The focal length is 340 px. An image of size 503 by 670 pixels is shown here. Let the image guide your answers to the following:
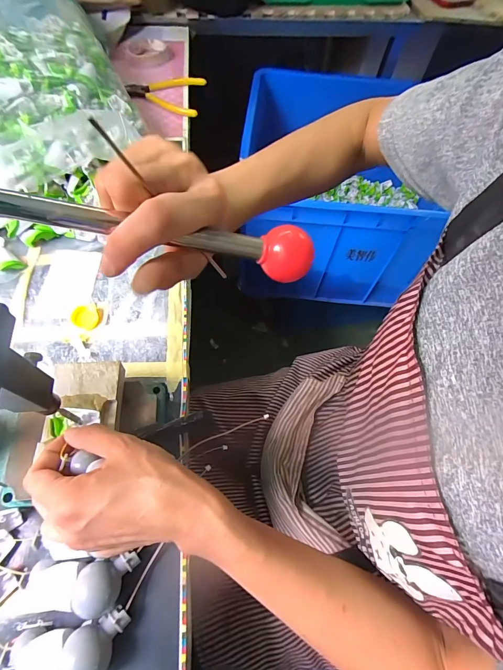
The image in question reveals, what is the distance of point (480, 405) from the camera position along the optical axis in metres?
0.181

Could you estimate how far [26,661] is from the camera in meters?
0.246

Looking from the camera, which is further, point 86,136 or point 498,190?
point 86,136

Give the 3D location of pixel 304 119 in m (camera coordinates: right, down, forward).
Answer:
(0.159, -0.652, 1.013)

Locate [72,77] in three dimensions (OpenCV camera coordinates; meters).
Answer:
(-0.255, -0.367, 0.478)

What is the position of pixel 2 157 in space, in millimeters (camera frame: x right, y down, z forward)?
(-304, -217, 409)

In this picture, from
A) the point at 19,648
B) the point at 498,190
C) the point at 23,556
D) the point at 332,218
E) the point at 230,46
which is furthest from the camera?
the point at 230,46

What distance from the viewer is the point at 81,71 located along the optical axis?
19.31 inches

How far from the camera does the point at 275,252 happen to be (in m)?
0.215

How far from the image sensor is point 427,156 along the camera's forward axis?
0.284 metres

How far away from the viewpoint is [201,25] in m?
0.755

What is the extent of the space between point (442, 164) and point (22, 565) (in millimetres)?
484

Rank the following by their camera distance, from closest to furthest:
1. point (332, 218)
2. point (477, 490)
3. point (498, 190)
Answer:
1. point (477, 490)
2. point (498, 190)
3. point (332, 218)

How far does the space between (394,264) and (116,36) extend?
0.799 metres

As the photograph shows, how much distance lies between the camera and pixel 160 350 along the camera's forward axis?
1.267ft

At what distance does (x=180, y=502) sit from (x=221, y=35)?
98.3 cm

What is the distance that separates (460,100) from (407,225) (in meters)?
0.486

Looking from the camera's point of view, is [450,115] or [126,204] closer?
[126,204]

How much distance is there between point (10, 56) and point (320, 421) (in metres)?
0.639

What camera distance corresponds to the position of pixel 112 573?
0.897 ft

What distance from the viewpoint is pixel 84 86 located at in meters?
0.475

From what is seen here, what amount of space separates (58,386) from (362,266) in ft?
2.370

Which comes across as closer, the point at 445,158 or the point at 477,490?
the point at 477,490
